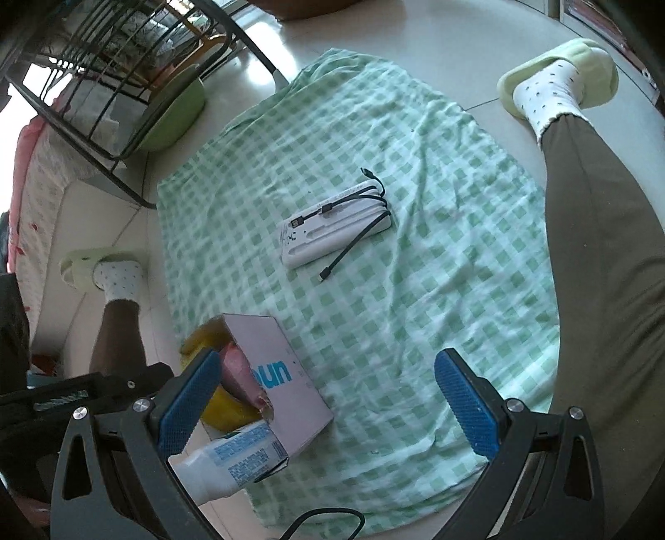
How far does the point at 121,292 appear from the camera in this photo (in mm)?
377

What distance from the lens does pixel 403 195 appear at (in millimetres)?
279

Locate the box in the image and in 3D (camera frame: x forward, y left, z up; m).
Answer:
(283,374), at (0.250, 0.046, -0.098)

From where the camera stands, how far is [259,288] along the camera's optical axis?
1.108 feet

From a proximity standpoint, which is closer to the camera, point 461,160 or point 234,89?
point 461,160

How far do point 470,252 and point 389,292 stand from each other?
3.98 inches

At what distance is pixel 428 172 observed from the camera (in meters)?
0.275

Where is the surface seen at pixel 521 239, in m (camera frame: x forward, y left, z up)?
(0.223, -0.215, 0.045)

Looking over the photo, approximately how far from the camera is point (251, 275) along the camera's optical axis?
348 millimetres

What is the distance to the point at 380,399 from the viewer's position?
0.831 ft

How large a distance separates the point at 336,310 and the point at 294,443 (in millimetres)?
154

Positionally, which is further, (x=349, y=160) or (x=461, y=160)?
(x=349, y=160)

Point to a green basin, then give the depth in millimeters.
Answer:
(175, 112), 484 millimeters

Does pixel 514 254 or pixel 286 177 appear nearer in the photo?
pixel 514 254

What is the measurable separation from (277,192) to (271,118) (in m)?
0.167

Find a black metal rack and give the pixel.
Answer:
[116, 71]

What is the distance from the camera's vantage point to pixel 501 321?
0.730ft

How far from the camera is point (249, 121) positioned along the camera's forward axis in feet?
1.305

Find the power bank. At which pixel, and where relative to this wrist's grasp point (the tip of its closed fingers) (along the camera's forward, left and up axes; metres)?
(335,232), offset (0.165, -0.007, 0.092)

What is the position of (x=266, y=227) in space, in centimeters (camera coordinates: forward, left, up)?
(35.5, 8.8, 7.5)

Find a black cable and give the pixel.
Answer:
[326, 511]

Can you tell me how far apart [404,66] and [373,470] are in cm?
61.3
